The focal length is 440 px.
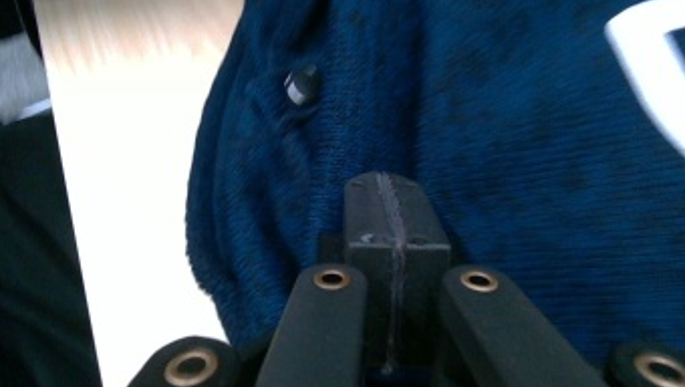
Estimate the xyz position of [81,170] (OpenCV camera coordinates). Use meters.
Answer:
(-0.106, -0.010, 0.176)

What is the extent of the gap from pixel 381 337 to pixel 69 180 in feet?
0.50

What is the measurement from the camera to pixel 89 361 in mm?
238

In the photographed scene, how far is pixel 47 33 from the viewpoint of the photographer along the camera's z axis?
22.9 centimetres

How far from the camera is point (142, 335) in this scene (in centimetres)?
13.8

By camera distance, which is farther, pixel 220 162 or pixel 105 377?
pixel 220 162

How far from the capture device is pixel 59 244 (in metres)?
0.26

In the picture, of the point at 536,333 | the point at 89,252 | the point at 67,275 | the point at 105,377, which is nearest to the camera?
the point at 536,333

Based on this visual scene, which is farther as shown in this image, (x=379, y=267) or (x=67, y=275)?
(x=67, y=275)

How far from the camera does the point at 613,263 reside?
10.3cm

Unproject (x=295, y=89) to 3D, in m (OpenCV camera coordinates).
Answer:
(-0.018, -0.039, 0.163)

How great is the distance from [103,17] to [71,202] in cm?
11.9

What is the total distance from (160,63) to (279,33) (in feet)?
0.22

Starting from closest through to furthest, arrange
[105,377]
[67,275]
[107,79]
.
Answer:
[105,377], [107,79], [67,275]

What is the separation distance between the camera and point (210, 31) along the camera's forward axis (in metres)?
0.21

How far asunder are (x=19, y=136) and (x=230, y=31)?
0.19 metres

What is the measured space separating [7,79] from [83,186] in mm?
1186

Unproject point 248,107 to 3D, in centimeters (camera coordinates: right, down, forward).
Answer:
(-3.6, -3.3, 16.8)

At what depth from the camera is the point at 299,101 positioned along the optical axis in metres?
0.16

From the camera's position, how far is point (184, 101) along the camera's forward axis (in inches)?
7.38

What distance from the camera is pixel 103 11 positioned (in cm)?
23.2

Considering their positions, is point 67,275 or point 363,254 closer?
point 363,254
